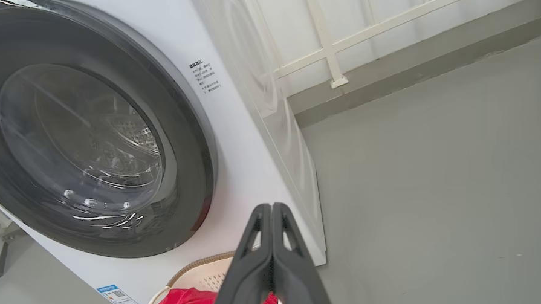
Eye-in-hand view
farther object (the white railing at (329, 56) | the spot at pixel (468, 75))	the white railing at (329, 56)
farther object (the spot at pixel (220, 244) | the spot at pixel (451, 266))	the spot at pixel (220, 244)
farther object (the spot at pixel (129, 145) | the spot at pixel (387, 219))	the spot at pixel (387, 219)
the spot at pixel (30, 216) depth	54.5 cm
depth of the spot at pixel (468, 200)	61.6 cm
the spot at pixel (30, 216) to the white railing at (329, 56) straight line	108.2 cm
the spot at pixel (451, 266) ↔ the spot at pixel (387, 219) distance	16.6 cm
